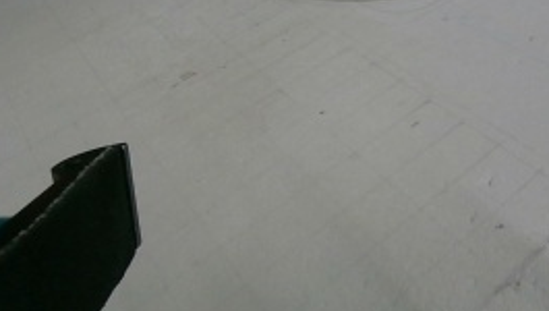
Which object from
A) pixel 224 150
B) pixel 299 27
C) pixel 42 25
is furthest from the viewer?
pixel 42 25

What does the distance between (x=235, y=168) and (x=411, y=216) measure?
0.079m

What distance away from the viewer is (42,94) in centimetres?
26.8

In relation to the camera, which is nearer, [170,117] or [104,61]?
[170,117]

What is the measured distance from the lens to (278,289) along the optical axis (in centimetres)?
16.5

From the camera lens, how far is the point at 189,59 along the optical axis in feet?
0.871

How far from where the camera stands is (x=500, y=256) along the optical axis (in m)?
0.157

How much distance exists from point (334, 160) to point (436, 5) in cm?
13.0

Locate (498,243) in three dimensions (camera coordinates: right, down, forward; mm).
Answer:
(81, 32, 160)

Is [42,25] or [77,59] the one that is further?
[42,25]

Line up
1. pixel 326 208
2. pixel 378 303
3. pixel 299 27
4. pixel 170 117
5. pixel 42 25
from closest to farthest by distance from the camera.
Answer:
1. pixel 378 303
2. pixel 326 208
3. pixel 170 117
4. pixel 299 27
5. pixel 42 25

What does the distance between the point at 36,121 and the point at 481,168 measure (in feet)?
0.749

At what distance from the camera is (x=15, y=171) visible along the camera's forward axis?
230mm

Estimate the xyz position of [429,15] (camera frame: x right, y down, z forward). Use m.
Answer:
(0.091, -0.081, 0.254)

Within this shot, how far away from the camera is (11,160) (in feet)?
0.772

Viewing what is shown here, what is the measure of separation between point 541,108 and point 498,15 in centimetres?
7.5

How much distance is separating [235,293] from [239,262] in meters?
0.012

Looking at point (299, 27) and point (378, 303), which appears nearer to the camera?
point (378, 303)

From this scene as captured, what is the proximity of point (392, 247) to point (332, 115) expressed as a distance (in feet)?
0.247

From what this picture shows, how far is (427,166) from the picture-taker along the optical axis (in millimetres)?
187

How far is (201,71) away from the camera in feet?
0.839

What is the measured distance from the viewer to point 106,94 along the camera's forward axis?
257 millimetres

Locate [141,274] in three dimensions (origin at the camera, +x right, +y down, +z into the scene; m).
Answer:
(-0.051, 0.046, 0.179)
